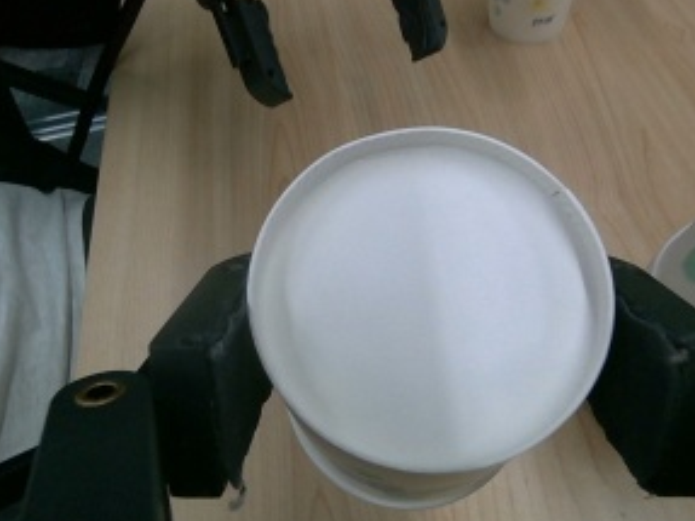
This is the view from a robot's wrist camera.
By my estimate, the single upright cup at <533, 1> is 33.1 cm from the camera.
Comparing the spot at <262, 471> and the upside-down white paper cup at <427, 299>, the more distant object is the spot at <262, 471>.
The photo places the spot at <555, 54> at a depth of 35.5 cm.
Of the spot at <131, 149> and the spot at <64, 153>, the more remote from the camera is the spot at <64, 153>.
